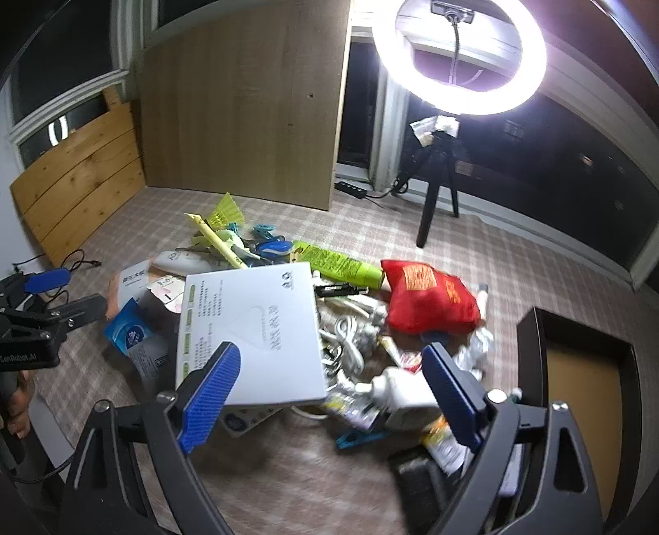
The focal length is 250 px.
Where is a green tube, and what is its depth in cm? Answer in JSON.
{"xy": [342, 266], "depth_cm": 34.4}
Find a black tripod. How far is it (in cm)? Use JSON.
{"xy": [433, 194], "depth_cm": 36.5}
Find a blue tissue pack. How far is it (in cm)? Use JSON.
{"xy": [130, 333], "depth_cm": 23.2}
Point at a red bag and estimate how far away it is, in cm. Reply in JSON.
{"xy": [428, 301], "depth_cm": 25.6}
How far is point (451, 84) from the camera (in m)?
0.262
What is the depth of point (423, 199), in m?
0.497
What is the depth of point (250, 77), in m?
0.345
